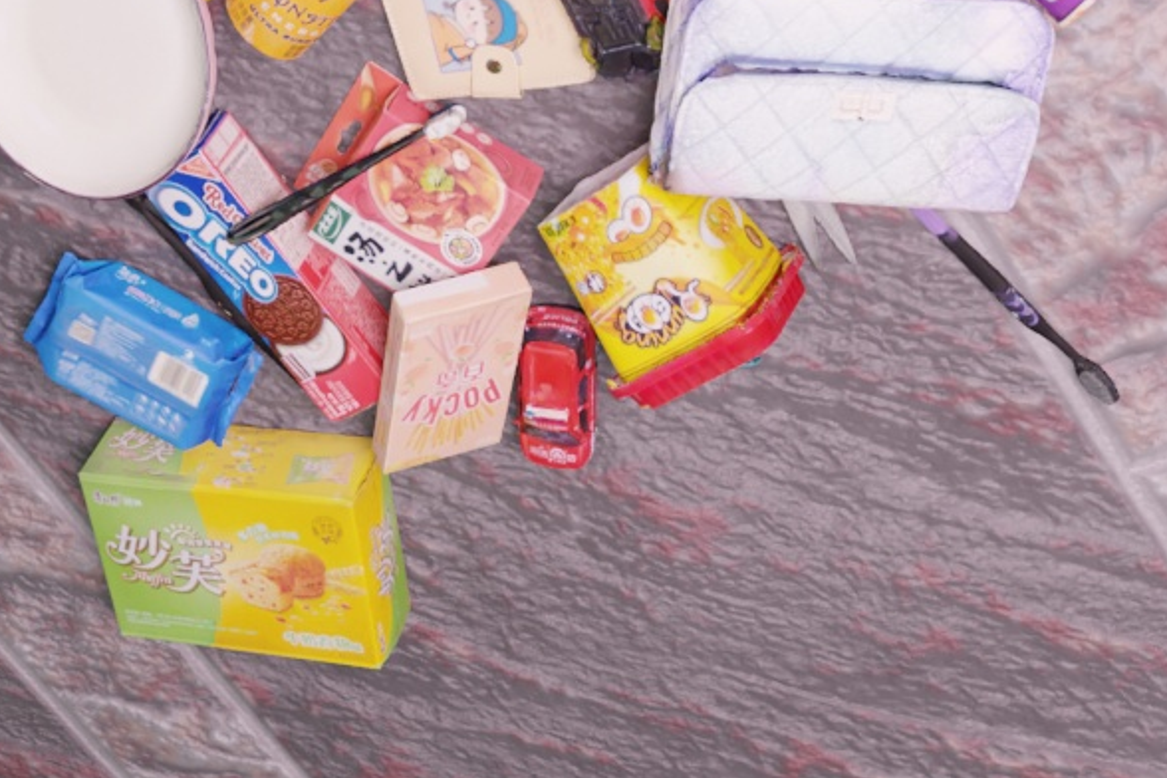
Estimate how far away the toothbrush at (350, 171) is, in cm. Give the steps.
Edges: (230, 241), (466, 111)
Real span across the view ≈ 15.9 cm
Span in pixels = sqrt((466 - 230)^2 + (241 - 111)^2) = 269 px
Focal length ≈ 1820 px
Depth = focal length * real span / span in pixels = 1820 * 15.9 / 269 = 107.6 cm
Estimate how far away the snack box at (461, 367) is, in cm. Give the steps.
Edges: (517, 264), (383, 471)
Real span across the view ≈ 15.4 cm
Span in pixels = sqrt((517 - 383)^2 + (471 - 264)^2) = 247 px
Depth = focal length * real span / span in pixels = 1820 * 15.4 / 247 = 113.5 cm
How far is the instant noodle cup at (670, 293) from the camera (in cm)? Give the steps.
Edges: (626, 155), (732, 369)
Real span across the view ≈ 13.8 cm
Span in pixels = sqrt((732 - 626)^2 + (369 - 155)^2) = 239 px
Depth = focal length * real span / span in pixels = 1820 * 13.8 / 239 = 105.1 cm
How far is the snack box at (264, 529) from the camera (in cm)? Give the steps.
Edges: (97, 543), (402, 543)
Real span across the view ≈ 21.6 cm
Span in pixels = 402 - 97 = 305 px
Depth = focal length * real span / span in pixels = 1820 * 21.6 / 305 = 128.9 cm
